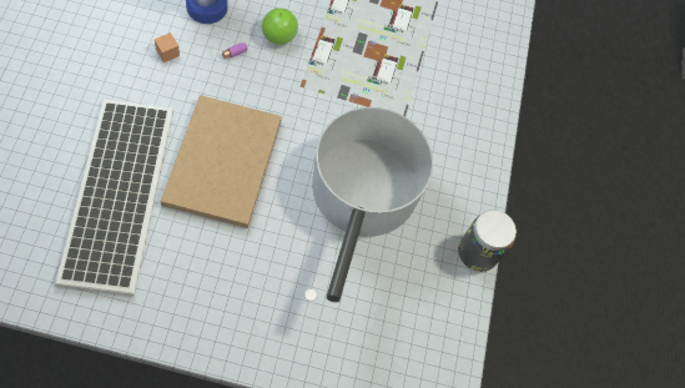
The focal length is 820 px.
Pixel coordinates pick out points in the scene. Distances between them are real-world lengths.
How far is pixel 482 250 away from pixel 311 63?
19.89 inches

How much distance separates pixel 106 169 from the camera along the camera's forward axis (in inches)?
55.96

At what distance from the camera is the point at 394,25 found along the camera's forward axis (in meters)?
1.640

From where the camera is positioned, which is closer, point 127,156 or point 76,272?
point 76,272

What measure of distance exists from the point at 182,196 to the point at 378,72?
46.0 cm

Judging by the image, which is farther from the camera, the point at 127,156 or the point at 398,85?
the point at 398,85

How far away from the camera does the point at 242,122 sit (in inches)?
58.39

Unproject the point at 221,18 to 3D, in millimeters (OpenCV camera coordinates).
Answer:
(-239, -347, 1589)

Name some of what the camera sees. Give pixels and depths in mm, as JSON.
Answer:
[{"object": "block", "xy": [166, 48], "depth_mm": 1515}, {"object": "jar", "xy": [487, 240], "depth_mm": 1342}, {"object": "box", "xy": [221, 161], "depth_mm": 1446}]

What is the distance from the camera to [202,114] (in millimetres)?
1481

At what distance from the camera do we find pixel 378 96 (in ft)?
5.136

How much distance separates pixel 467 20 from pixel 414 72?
0.177 meters

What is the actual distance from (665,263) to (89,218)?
152.3cm

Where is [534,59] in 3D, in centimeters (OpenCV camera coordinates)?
(56.7, -39.9, 241.7)

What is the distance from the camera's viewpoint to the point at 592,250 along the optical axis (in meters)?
2.179

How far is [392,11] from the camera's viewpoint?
1.654 meters

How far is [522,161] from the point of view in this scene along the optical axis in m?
2.266
